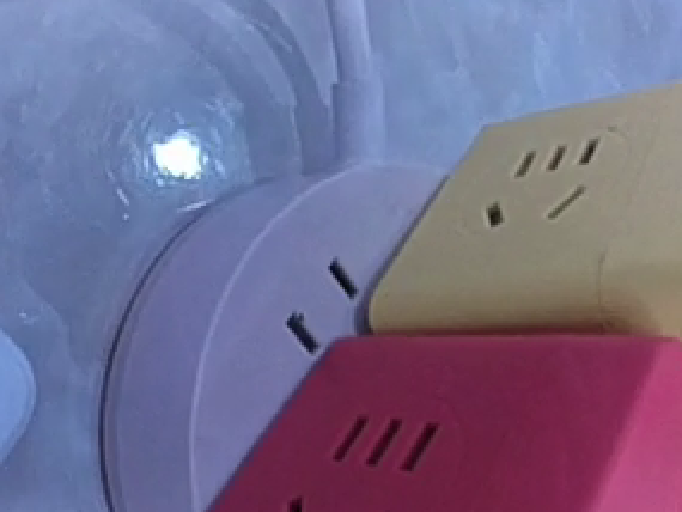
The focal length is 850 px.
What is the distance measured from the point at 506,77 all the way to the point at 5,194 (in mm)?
145

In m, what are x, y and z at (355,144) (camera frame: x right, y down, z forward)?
(0.003, -0.025, 0.188)

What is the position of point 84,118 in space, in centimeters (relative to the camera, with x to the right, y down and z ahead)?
(-4.5, -2.4, 14.4)

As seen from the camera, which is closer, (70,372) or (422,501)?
(422,501)

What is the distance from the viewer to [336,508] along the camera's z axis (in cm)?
10.1

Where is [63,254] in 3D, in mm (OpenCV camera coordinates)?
(-47, -1, 140)

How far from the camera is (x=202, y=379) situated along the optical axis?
122mm

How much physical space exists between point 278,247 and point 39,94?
51mm

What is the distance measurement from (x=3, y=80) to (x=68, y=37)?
15mm

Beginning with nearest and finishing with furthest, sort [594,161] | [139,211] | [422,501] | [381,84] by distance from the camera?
[422,501], [594,161], [139,211], [381,84]

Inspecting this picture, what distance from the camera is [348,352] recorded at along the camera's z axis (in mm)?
124

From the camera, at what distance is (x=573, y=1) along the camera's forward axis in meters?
0.26

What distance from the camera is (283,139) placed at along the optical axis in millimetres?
175

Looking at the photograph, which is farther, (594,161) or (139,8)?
(139,8)

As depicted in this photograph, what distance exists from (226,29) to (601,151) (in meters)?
0.08

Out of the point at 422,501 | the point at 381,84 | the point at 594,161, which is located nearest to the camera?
the point at 422,501

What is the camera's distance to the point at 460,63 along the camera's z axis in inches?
8.51

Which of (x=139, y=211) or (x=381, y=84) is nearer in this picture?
(x=139, y=211)

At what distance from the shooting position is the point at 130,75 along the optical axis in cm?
15.2

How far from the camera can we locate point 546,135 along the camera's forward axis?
142mm

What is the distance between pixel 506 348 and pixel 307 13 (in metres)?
0.10

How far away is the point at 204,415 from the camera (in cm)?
12.1

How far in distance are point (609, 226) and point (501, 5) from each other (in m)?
0.14
